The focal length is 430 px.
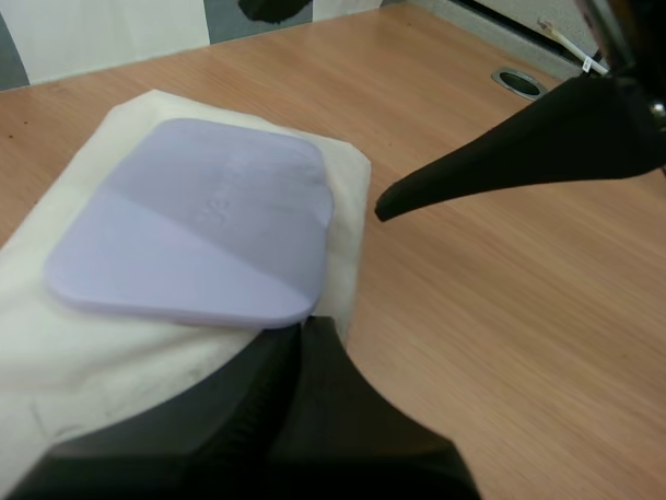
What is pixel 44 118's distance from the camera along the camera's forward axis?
0.849 feet

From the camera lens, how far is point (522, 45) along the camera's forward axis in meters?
0.560

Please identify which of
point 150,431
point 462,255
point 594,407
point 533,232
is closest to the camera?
point 150,431

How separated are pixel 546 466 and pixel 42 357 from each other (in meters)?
0.204

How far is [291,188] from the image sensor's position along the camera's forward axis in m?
0.158

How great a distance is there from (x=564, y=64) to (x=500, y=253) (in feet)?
1.311

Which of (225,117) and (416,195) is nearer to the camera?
(416,195)

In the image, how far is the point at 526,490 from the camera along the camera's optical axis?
181 millimetres

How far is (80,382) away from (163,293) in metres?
0.029

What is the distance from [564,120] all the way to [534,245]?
21.9 centimetres

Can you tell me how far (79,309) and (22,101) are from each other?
22.5 centimetres

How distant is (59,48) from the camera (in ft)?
0.930

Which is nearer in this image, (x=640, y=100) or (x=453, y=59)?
(x=640, y=100)

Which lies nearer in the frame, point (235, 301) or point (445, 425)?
point (235, 301)

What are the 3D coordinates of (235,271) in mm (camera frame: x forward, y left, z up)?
(122, 28, -6)

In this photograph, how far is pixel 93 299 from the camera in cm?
10.9

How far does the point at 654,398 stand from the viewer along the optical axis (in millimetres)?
232

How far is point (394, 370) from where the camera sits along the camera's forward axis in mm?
205

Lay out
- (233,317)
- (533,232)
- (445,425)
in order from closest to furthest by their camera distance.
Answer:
(233,317), (445,425), (533,232)

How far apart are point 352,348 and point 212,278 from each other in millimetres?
106

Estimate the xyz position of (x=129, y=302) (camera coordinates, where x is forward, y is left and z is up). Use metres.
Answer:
(0.109, 0.052, -0.013)

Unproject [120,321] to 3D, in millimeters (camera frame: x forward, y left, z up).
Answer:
(111, 55, -18)

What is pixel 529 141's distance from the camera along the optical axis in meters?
0.107
